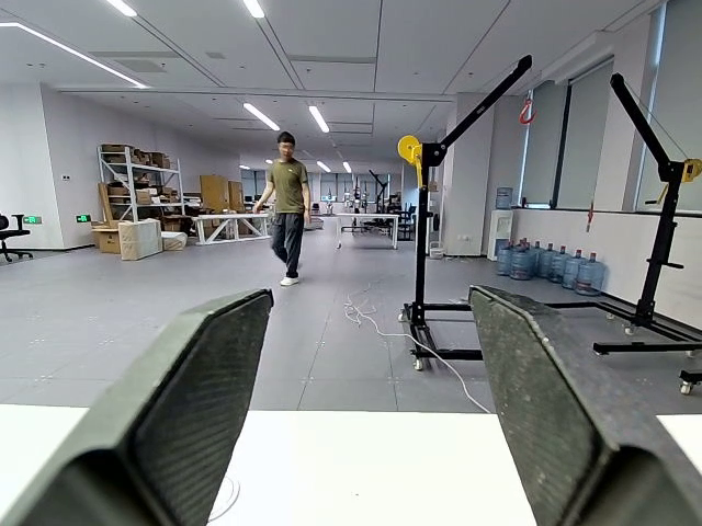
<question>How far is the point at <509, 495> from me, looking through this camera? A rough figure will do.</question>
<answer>Around 13 inches.</answer>
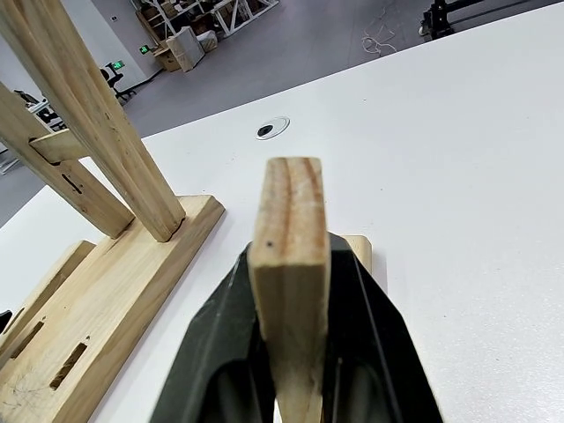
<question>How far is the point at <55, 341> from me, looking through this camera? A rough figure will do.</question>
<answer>Around 9 inches.</answer>
